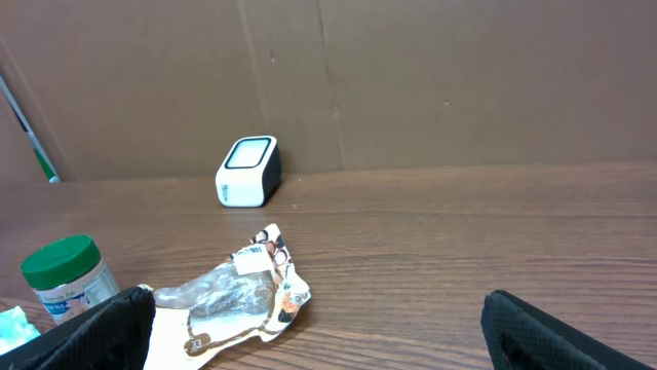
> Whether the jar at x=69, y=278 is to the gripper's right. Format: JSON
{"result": false}
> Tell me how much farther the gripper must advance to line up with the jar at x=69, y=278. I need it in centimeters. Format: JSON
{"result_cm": 19.6}
